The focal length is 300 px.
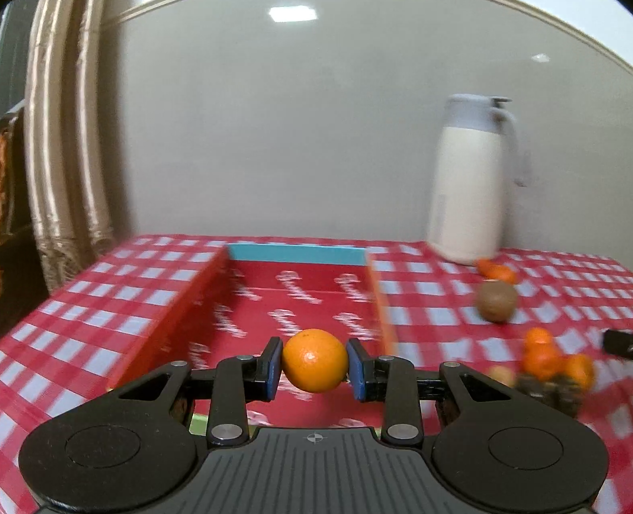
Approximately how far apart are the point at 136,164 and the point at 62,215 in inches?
8.09

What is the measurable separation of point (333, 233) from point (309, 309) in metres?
0.28

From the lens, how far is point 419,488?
0.132 ft

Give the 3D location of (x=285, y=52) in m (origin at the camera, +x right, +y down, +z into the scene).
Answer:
(-0.055, -0.378, 0.461)

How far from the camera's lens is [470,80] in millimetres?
443

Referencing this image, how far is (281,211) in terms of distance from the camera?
577mm

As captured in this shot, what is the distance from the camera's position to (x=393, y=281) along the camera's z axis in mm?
390

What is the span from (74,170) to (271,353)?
66.4 centimetres

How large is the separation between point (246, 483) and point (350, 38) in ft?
1.96

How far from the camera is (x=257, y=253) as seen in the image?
1.157ft

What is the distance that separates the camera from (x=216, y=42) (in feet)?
1.50

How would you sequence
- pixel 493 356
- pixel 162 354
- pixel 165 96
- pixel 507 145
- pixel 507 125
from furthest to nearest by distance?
pixel 165 96 → pixel 507 145 → pixel 507 125 → pixel 493 356 → pixel 162 354

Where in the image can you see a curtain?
(62, 148)

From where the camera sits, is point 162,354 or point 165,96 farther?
point 165,96

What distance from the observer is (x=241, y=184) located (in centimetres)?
56.4

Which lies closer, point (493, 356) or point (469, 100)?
point (493, 356)

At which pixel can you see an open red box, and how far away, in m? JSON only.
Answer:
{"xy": [299, 294], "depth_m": 0.352}

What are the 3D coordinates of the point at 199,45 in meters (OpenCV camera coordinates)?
(-0.229, -0.426, 0.458)

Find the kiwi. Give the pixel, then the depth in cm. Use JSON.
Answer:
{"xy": [496, 302], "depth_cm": 28.3}

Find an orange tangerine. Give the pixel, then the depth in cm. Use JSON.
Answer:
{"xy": [315, 360], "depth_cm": 12.7}

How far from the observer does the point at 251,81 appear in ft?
1.59
